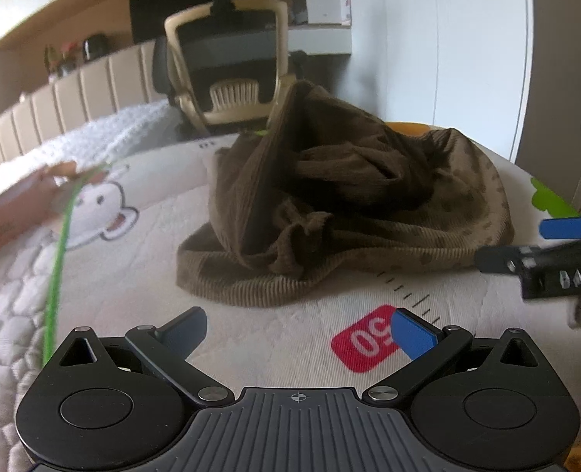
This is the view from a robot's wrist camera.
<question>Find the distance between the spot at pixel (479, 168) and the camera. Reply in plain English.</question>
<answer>Its depth is about 10.6 inches.</answer>
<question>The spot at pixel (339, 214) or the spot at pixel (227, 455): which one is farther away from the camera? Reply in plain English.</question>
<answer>The spot at pixel (339, 214) is more distant.</answer>
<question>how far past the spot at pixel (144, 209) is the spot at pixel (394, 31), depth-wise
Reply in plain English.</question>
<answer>Something like 21.6 inches.</answer>
